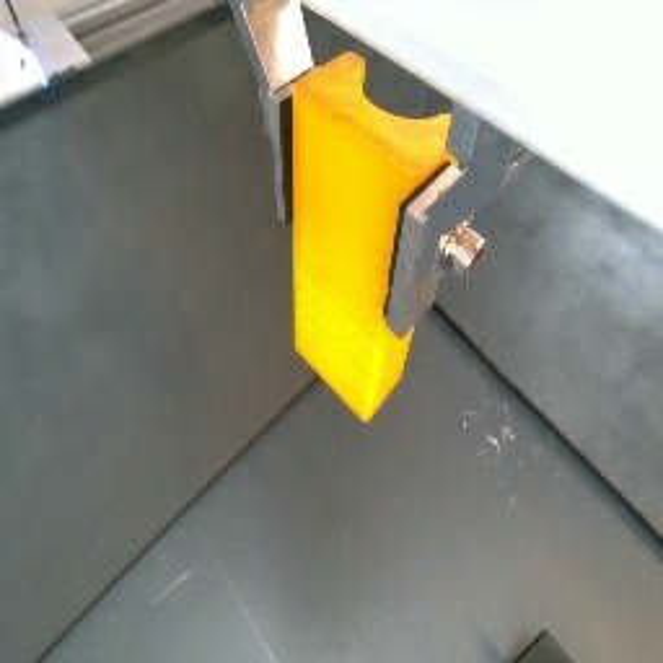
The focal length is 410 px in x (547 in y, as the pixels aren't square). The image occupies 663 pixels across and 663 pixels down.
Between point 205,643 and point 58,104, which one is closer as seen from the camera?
point 58,104

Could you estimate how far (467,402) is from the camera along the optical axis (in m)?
0.349

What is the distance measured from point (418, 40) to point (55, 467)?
0.268 meters

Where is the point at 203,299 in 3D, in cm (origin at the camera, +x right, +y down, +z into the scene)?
(-8.5, -1.9, 28.6)

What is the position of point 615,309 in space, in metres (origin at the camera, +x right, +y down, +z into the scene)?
(0.227, -0.014, 0.313)

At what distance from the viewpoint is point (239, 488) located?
30.9cm

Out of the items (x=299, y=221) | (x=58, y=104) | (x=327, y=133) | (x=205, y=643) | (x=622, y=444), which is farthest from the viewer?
(x=622, y=444)

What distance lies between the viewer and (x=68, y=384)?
0.806 ft

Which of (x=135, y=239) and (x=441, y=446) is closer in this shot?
(x=135, y=239)

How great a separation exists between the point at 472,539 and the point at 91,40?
69.2 cm

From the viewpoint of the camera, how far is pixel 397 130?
12.6 centimetres

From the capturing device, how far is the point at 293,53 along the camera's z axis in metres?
0.132

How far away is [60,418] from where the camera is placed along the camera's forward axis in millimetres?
245

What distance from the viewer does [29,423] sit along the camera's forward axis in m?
0.237

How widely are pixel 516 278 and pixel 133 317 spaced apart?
302mm

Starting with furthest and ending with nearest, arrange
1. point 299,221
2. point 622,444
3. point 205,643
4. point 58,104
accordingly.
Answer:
1. point 622,444
2. point 205,643
3. point 58,104
4. point 299,221

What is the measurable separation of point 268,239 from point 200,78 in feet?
0.305

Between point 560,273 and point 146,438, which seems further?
point 560,273

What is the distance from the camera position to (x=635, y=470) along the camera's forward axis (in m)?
0.307

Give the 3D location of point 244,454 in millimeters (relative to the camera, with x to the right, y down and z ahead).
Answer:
(-62, 71, 320)

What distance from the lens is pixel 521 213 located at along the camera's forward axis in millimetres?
344

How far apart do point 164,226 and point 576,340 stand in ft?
1.050
